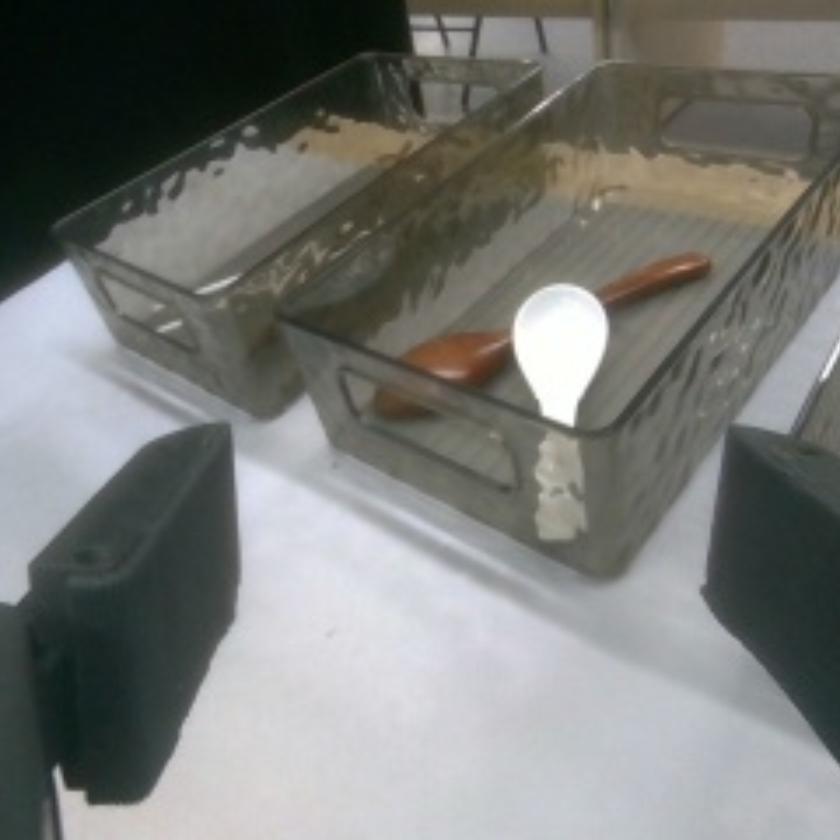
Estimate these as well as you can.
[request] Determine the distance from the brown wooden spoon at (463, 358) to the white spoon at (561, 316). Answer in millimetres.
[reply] Approx. 49 millimetres.
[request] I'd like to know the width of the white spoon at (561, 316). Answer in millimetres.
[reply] Approx. 42 millimetres.
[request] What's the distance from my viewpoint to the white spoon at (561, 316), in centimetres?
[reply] Approx. 34.9 centimetres.
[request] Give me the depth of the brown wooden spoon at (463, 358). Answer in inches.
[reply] Approx. 13.8 inches.
